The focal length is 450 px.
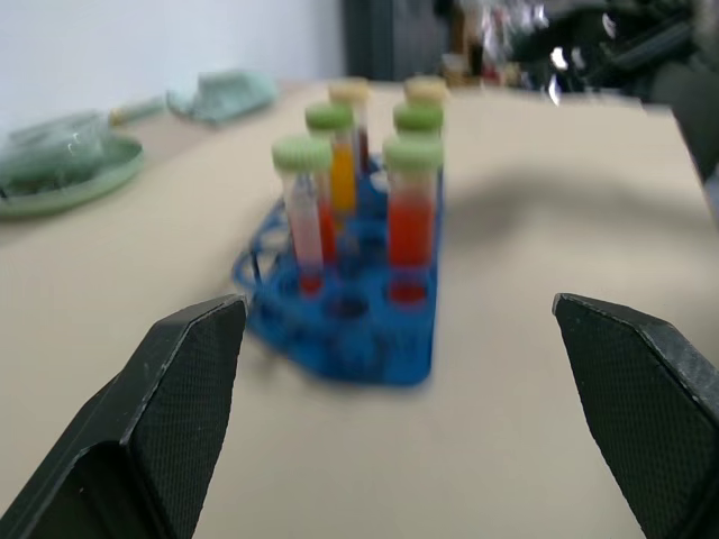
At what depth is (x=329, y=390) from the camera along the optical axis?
0.251m

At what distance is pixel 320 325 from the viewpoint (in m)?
0.238

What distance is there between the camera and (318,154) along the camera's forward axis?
0.244 metres

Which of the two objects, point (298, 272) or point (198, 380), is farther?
point (298, 272)

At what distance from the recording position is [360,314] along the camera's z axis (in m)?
0.257

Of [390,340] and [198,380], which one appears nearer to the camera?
[198,380]

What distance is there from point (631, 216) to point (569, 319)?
0.366 metres

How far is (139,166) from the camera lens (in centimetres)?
52.9

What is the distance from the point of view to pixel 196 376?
74 millimetres

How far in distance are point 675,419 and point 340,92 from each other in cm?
34.2

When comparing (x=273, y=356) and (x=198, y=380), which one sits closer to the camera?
(x=198, y=380)

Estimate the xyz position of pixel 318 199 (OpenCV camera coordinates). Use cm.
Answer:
(-2.3, -4.3, 25.9)

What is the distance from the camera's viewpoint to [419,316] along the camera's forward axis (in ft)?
0.777

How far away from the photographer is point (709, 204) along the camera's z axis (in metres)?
0.405

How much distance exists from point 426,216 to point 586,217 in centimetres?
21.8

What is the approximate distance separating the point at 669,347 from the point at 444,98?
31.3 cm

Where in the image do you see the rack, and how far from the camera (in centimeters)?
[388,362], 26.1 centimeters

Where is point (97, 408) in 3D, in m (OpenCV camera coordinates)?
(-0.036, 0.019, 0.060)
